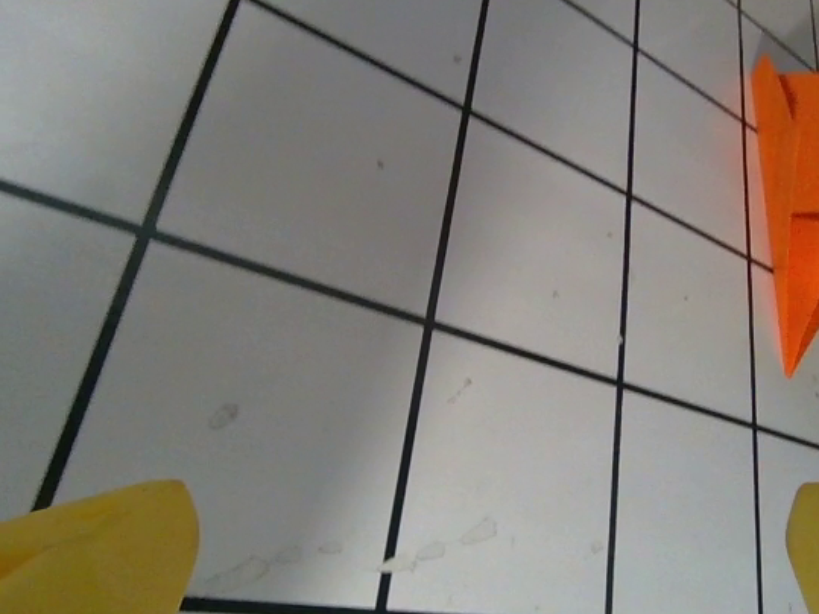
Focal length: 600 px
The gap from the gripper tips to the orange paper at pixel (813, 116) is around 401 millimeters.
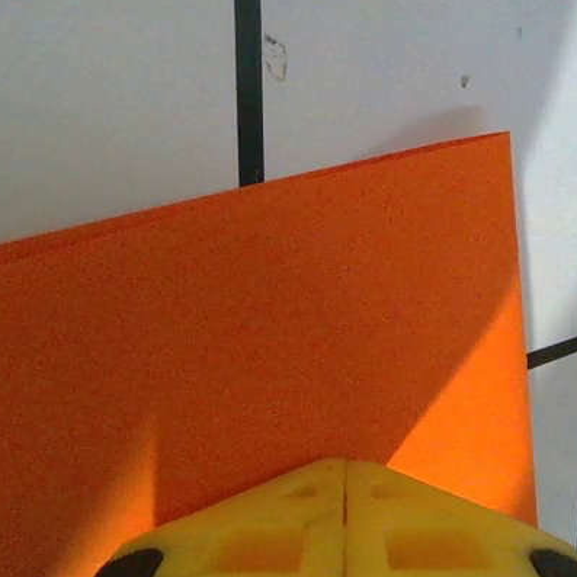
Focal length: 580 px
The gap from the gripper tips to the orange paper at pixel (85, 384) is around 47 millimeters.
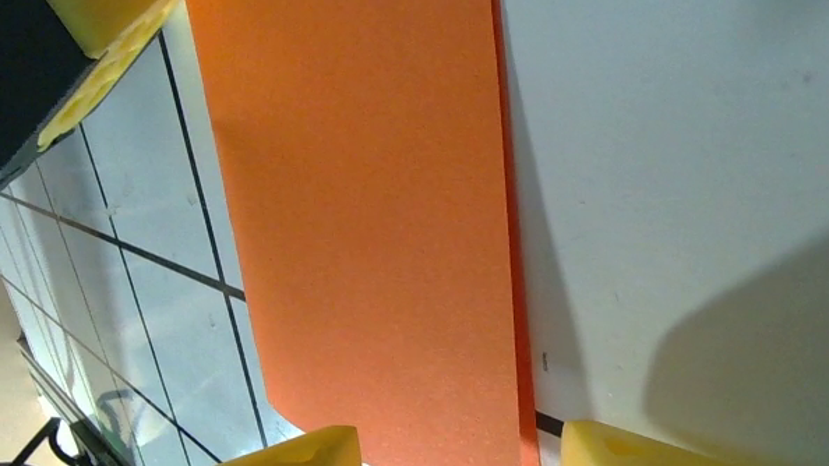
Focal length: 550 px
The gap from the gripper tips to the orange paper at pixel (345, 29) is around 80 millimeters.
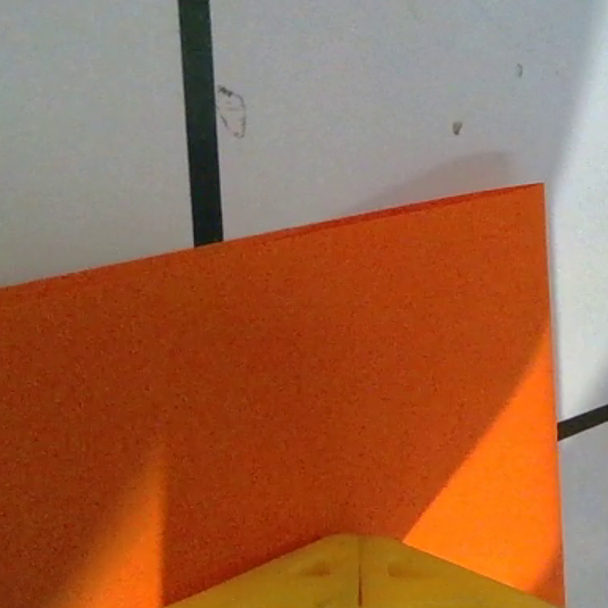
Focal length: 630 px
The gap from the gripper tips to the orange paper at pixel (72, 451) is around 47 millimeters.
